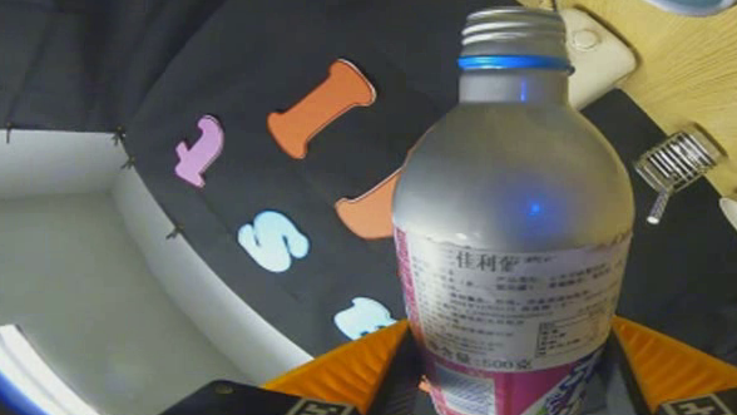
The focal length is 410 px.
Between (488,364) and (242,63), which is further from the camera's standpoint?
(242,63)

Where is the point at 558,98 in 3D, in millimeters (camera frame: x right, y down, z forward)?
(46, -32, 91)

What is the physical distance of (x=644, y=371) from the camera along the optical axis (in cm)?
8.7

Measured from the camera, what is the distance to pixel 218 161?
3.665 ft

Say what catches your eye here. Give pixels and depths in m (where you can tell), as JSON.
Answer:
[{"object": "small wire-mesh strainer", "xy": [678, 161]}, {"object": "silvery bottle", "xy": [510, 213], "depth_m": 0.083}, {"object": "pale floor", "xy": [59, 276]}, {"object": "white power strip", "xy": [595, 49], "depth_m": 0.383}]

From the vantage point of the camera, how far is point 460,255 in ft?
0.29

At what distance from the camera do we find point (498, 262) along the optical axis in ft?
0.28

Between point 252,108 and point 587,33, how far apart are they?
0.85 meters

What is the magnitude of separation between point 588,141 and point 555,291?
43 millimetres

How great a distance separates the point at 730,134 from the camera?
301 mm

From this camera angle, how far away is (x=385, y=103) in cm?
89.9

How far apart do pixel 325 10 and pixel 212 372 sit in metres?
1.99

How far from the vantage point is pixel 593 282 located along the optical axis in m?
0.09

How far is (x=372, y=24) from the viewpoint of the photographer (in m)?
0.86

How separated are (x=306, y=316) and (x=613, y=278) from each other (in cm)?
117.8

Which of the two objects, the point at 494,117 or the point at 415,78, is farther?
the point at 415,78

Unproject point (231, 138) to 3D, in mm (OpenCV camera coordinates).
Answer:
(-388, -203, 1078)

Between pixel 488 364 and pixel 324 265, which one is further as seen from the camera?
pixel 324 265
